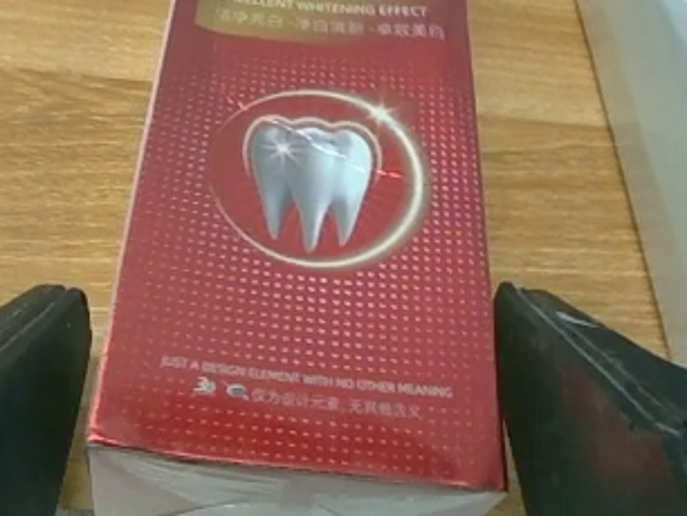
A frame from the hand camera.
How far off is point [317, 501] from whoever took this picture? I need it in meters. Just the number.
0.13
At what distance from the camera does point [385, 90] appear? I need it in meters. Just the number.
0.15
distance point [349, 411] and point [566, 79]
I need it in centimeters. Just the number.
13
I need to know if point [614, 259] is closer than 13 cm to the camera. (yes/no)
No
